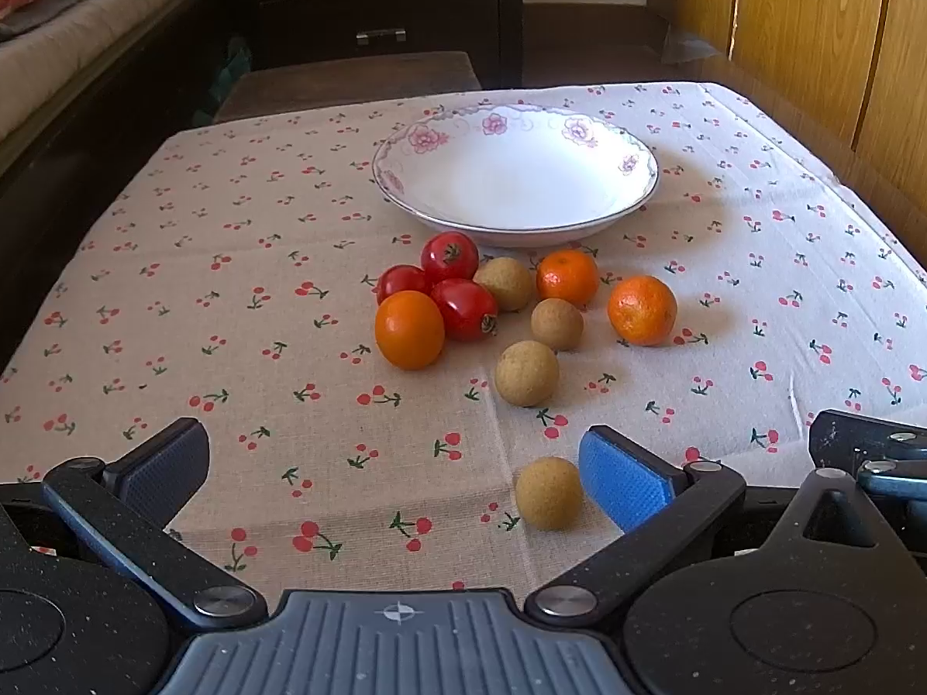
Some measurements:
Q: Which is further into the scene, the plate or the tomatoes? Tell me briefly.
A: The farther one is the plate.
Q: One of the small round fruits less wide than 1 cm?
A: No.
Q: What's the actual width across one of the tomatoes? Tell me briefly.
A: Maybe 3.0 cm.
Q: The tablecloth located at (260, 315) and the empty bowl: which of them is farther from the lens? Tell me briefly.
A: The empty bowl is farther.
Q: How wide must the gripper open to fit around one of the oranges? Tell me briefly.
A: Something like 3.2 cm.
